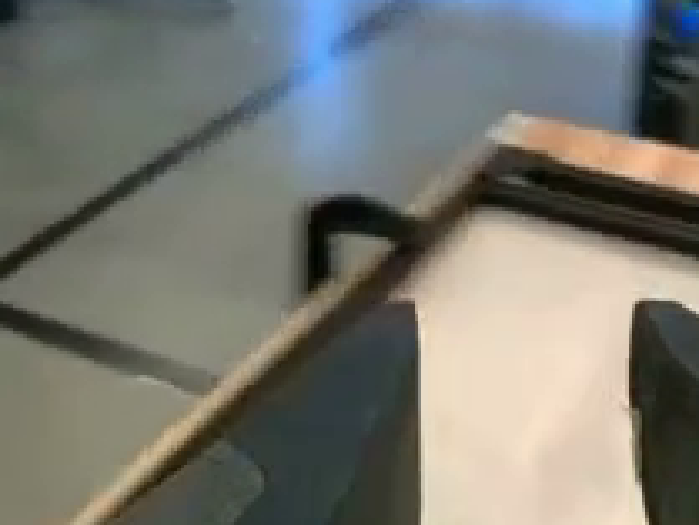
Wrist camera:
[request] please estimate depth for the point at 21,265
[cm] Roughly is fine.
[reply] around 243 centimetres
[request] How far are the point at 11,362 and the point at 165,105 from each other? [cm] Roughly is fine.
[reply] around 124 centimetres
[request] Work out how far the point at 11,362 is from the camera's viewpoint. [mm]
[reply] around 2135 millimetres
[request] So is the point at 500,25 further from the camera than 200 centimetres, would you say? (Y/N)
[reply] Y
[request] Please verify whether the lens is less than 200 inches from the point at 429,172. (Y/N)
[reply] Y
